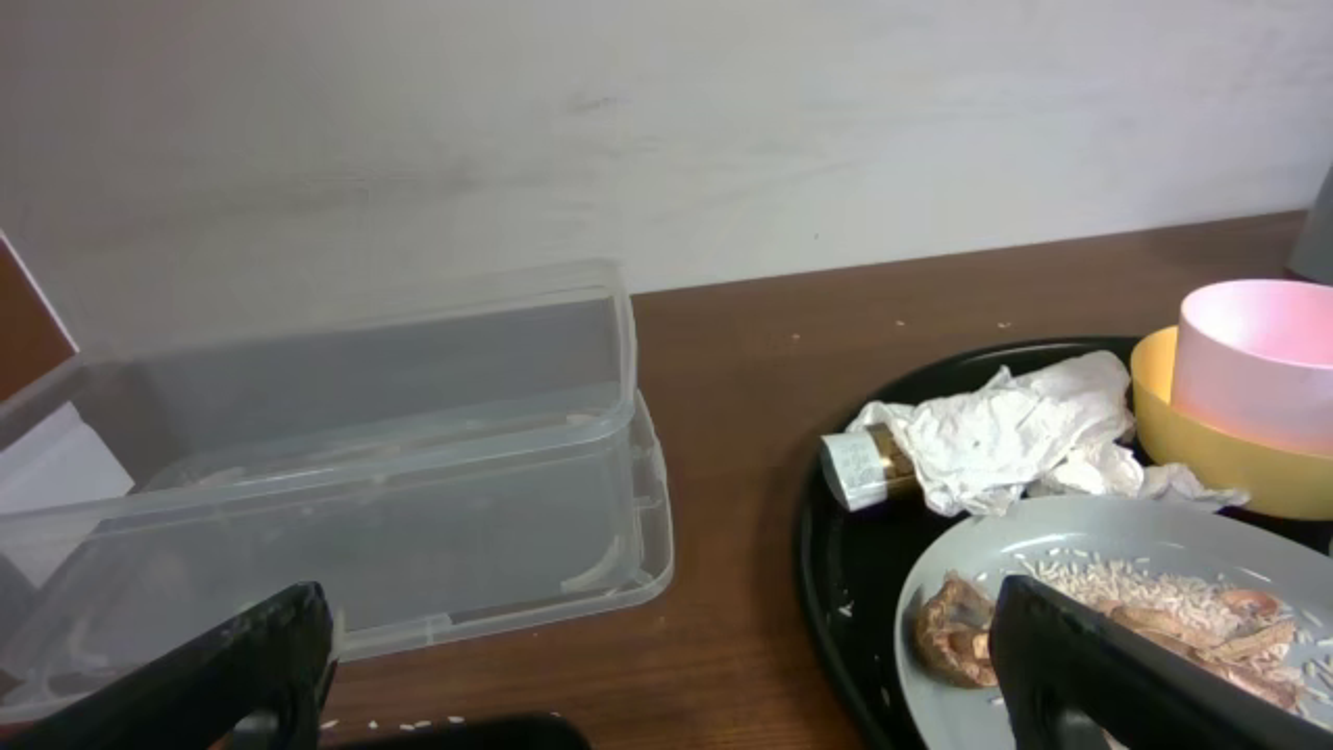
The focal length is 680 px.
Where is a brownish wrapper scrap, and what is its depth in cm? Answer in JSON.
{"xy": [875, 463], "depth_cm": 32.9}
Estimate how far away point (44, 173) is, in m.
0.55
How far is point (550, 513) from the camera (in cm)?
28.1
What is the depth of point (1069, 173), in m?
0.59
